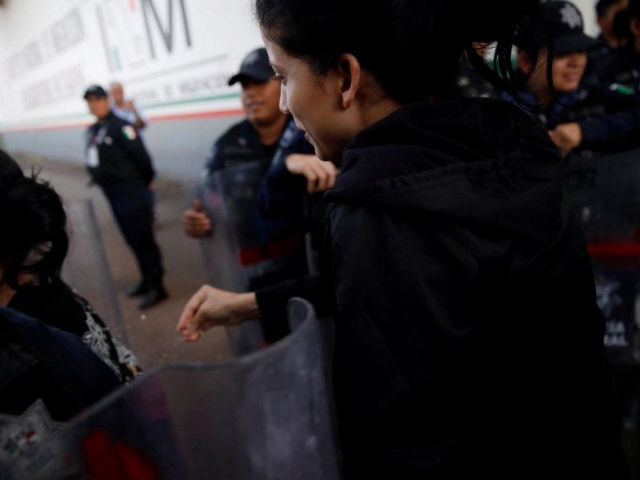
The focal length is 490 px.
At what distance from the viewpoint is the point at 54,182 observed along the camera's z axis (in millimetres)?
10893

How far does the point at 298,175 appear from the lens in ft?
5.82

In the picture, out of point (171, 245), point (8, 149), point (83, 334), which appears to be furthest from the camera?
point (8, 149)

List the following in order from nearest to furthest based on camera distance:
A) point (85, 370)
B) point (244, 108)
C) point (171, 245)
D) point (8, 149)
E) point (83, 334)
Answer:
point (85, 370)
point (83, 334)
point (244, 108)
point (171, 245)
point (8, 149)

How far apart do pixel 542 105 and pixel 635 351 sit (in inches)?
55.0

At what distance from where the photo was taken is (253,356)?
1.56 feet

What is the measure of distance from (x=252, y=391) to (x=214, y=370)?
0.15ft

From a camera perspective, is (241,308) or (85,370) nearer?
(85,370)

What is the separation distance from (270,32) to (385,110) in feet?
0.74

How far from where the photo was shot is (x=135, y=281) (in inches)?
187

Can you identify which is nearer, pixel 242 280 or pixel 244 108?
pixel 242 280

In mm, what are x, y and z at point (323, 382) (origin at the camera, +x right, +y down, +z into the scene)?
(4, 167, 583)

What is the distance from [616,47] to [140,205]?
3.43m

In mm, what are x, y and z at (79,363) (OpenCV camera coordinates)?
(-379, 194, 778)

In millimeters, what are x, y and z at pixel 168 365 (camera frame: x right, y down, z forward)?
(-142, 117, 463)

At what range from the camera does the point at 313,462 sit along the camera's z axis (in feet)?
1.87

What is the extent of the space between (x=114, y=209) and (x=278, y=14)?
368 centimetres

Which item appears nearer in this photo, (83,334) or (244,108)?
(83,334)

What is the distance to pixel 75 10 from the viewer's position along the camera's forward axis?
9138 millimetres

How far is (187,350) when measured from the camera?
2725mm

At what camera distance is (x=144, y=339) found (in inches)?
131

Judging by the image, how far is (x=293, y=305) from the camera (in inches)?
23.0

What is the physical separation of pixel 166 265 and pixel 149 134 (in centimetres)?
387
